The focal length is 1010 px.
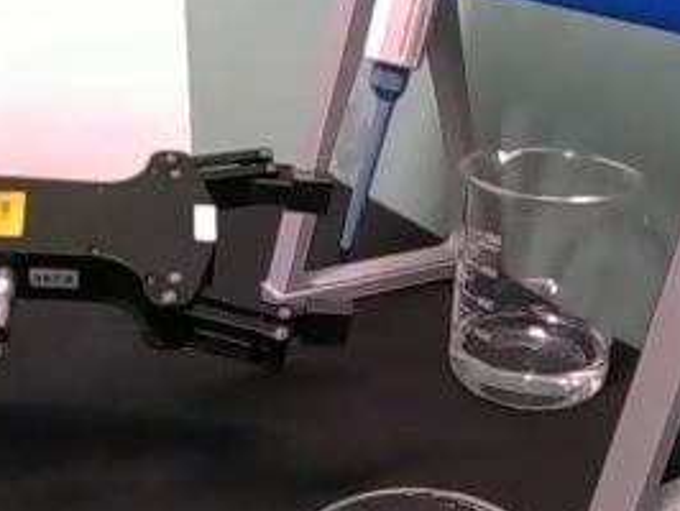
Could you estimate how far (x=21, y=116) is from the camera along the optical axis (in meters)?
1.041

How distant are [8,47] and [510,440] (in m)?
0.723

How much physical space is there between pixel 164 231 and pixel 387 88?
182mm

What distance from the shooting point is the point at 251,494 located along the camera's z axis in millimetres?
442

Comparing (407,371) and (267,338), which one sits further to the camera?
(407,371)

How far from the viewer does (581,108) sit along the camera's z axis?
60.0 centimetres

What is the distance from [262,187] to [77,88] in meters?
0.686

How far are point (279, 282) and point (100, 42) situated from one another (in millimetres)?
531

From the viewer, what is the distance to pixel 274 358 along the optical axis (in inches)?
14.60

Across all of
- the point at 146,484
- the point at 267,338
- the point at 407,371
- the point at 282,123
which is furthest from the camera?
the point at 282,123

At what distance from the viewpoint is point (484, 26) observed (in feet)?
2.175

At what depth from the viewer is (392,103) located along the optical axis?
528 mm

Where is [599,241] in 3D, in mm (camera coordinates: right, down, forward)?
(126, -7, 487)

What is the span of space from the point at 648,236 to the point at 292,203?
240mm

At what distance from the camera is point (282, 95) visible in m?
0.932

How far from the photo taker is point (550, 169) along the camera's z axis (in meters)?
0.554

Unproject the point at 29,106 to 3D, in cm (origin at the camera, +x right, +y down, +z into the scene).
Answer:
(-31.4, -15.0, 104.0)

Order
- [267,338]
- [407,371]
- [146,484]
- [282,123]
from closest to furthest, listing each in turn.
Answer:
[267,338] → [146,484] → [407,371] → [282,123]

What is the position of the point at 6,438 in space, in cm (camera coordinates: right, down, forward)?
(-15.8, 8.7, 47.9)

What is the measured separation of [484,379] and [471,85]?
0.241m

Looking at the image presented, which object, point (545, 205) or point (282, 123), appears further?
point (282, 123)

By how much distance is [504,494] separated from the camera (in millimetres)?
447

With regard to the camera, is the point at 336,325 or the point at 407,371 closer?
the point at 336,325
